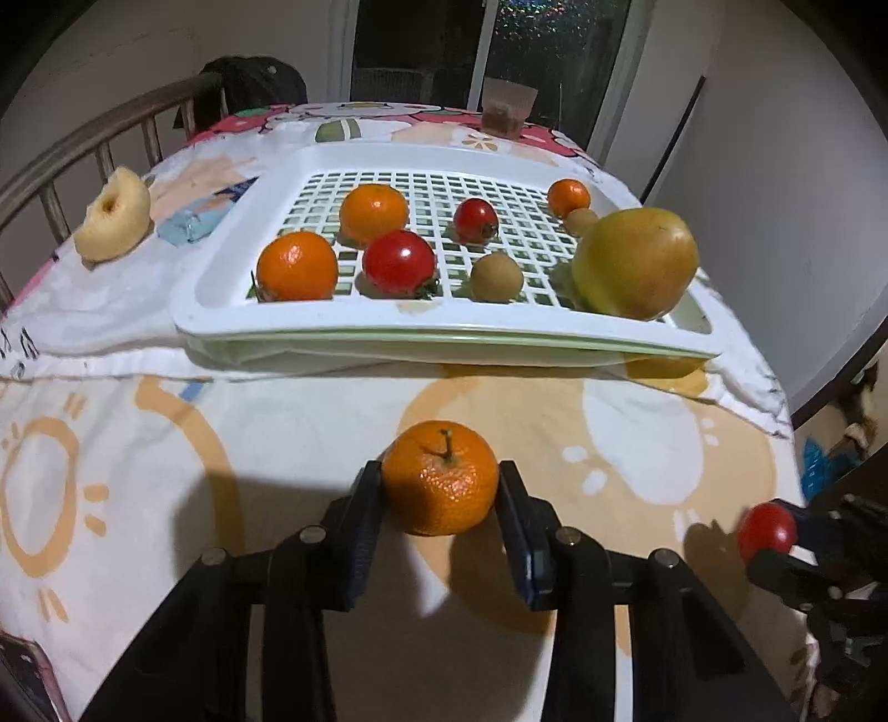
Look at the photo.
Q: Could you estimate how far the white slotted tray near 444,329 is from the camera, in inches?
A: The white slotted tray near 444,329 has a depth from the camera of 4.9 in.
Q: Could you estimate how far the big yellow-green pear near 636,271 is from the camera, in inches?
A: The big yellow-green pear near 636,271 has a depth from the camera of 5.6 in.
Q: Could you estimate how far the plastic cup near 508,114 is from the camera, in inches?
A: The plastic cup near 508,114 has a depth from the camera of 16.1 in.
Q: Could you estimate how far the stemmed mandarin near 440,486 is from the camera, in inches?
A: The stemmed mandarin near 440,486 has a depth from the camera of 3.9 in.
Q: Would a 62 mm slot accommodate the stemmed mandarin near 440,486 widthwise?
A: Yes
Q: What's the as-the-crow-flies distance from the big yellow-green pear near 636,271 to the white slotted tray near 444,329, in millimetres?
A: The direct distance between the big yellow-green pear near 636,271 and the white slotted tray near 444,329 works out to 104 mm.
